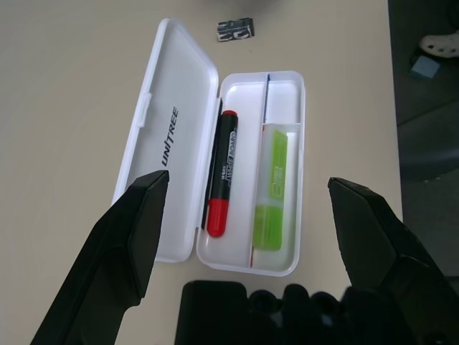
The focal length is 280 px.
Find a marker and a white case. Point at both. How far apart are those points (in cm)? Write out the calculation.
Marker: pixel (226, 129), depth ≈ 27.9 cm
White case: pixel (181, 80), depth ≈ 25.6 cm
Gap in the image plane ≈ 5.8 cm
Depth gap = 27.9 - 25.6 = 2.3 cm
Distance = sqrt(gap in the image plane^2 + depth gap^2) = sqrt(5.8^2 + 2.3^2) = 6.2 cm
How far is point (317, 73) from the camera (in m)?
0.296
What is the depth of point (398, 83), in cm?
107.2
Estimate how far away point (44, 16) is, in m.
0.450
